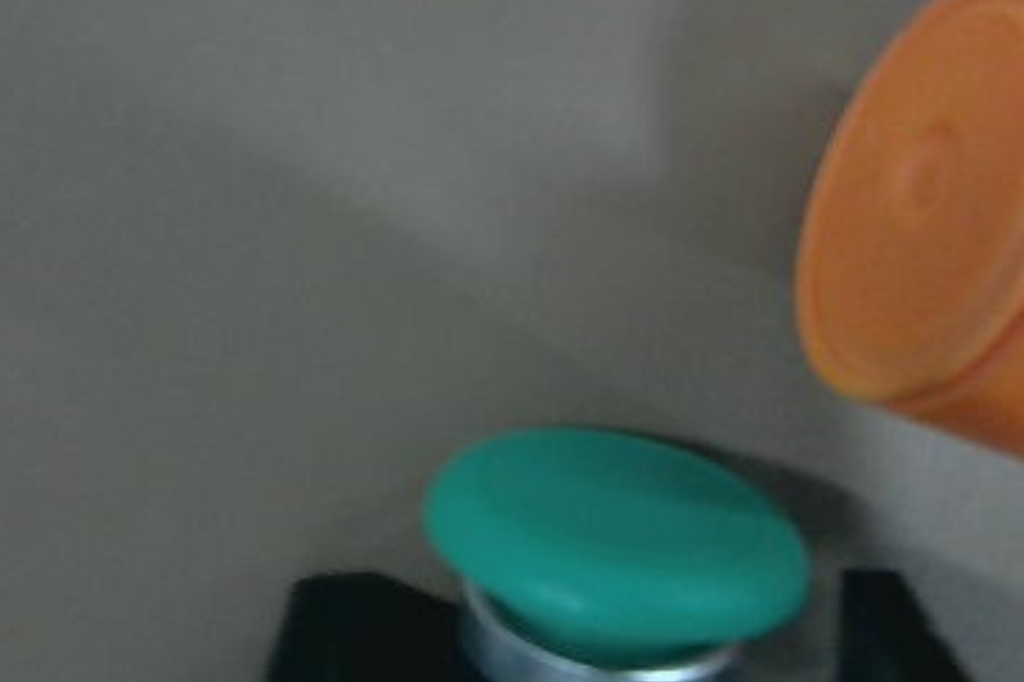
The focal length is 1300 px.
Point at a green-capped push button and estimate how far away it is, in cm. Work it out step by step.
Location: (618, 548)
Edge pixels: (439, 548), (803, 548)
Apparent span = 803 - 439 = 364 px
Physical span ≈ 3.7 cm
Depth = focal length · physical span / apparent span = 1300 · 3.7 / 364 = 13.2 cm
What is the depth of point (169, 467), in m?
0.145
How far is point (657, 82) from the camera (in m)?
0.148
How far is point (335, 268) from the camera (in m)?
0.145
